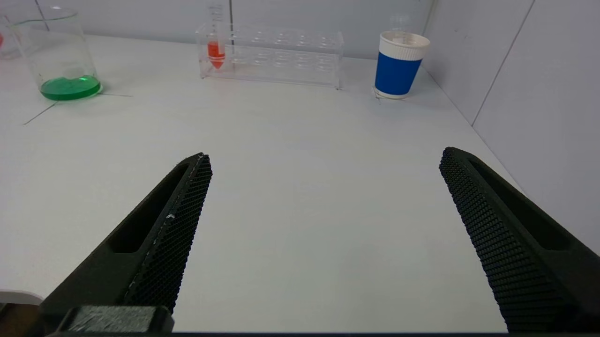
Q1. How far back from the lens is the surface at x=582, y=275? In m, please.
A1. 0.067 metres

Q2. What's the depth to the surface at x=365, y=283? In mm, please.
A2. 238 millimetres

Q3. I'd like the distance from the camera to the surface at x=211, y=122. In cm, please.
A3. 40.5 centimetres

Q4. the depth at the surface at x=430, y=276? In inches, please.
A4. 9.8 inches

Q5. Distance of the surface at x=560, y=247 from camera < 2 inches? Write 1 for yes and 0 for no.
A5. 0

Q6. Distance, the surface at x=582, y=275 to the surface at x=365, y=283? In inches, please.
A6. 7.2 inches

